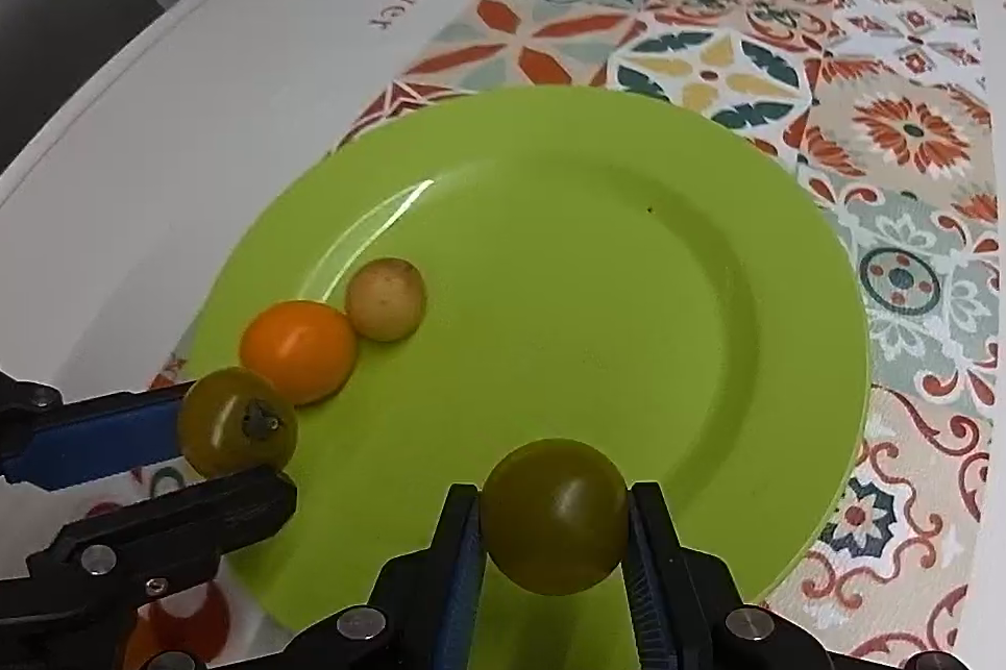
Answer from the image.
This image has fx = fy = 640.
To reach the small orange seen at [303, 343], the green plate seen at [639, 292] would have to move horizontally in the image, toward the left.
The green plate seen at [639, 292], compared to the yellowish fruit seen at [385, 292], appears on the right side in the image.
